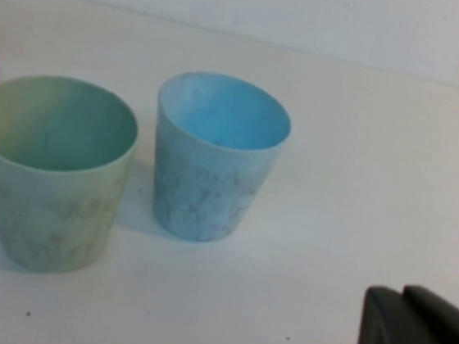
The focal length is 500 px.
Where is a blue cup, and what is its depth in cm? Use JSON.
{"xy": [217, 154], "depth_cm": 25.8}
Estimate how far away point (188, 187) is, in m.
0.28
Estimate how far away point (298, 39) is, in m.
0.57
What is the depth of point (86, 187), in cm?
22.7
